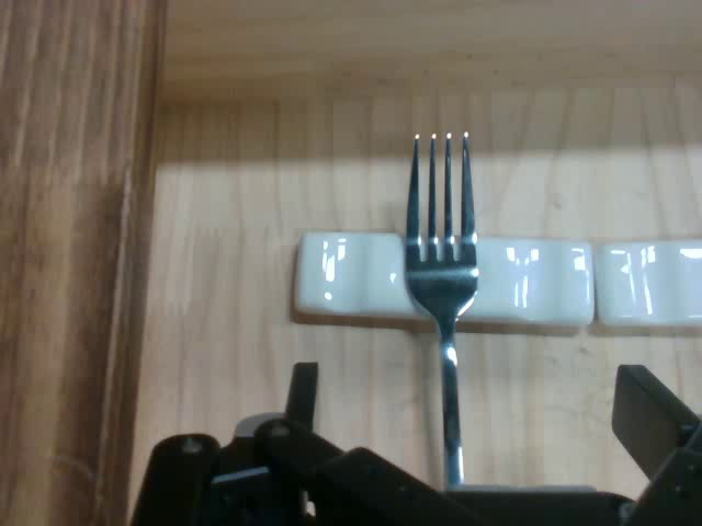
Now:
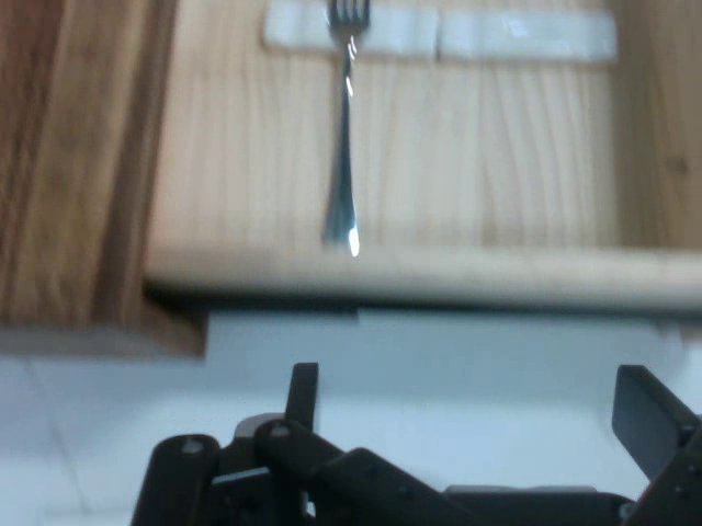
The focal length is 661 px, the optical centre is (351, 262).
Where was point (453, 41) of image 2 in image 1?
[622, 301]
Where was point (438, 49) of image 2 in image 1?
[596, 313]
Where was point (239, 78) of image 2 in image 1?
[259, 369]
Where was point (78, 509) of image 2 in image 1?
out of view
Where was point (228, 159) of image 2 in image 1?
out of view
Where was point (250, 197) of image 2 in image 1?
out of view
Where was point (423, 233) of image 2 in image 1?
out of view
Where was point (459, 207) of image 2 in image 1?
out of view
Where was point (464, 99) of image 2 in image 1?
hidden
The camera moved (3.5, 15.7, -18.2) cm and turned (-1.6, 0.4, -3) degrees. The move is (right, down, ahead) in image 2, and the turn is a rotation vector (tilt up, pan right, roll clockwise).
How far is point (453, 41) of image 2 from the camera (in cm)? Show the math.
Same point in image 1: (622, 301)
Lens distortion: small
Corrected for the turn = (622, 301) rotated by (1.6, -0.4, 3) degrees = (614, 296)
Disparity in y = 296 - 41 = 255 px
Pixels from centre = 296 - 262 = 34 px
Depth = (focal length · move down - pixels from centre · move ahead) / disparity = (661 · 15.7 - 34 · (-18.2)) / 255 = (10377.7 - (-618.8)) / 255 = 10996.5 / 255 = 43.1 cm
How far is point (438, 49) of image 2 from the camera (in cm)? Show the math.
Same point in image 1: (596, 313)
Lens distortion: small
Corrected for the turn = (596, 313) rotated by (1.6, -0.4, 3) degrees = (588, 307)
Disparity in y = 307 - 49 = 258 px
Pixels from centre = 307 - 262 = 45 px
Depth = (focal length · move down - pixels from centre · move ahead) / disparity = (661 · 15.7 - 45 · (-18.2)) / 258 = (10377.7 - (-819)) / 258 = 11196.7 / 258 = 43.4 cm
